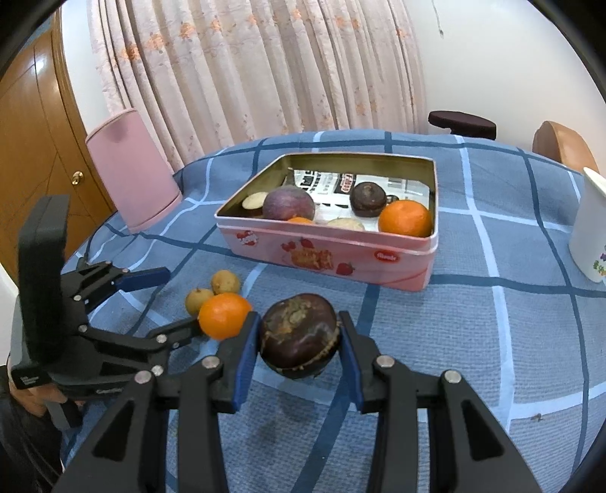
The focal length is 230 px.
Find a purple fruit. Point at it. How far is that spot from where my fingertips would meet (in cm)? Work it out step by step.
Where the fingertips would meet: at (297, 323), depth ≈ 12.9 cm
Purple fruit: at (288, 202), depth ≈ 20.8 cm
Forward = object depth - fingertip depth = 20.8 - 12.9 = 7.9 cm
Right of the fingertips ≈ -0.8 cm
Down from the fingertips ≈ -8.8 cm
Total distance = √(forward² + right² + down²) = √(7.9² + (-0.8)² + (-8.8)²) = 11.9 cm
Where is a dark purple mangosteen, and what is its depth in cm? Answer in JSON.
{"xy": [299, 335], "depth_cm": 9.5}
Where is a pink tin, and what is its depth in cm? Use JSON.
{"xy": [341, 258], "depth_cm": 17.1}
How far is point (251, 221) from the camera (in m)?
0.19
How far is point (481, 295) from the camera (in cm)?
13.3
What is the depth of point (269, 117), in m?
1.07
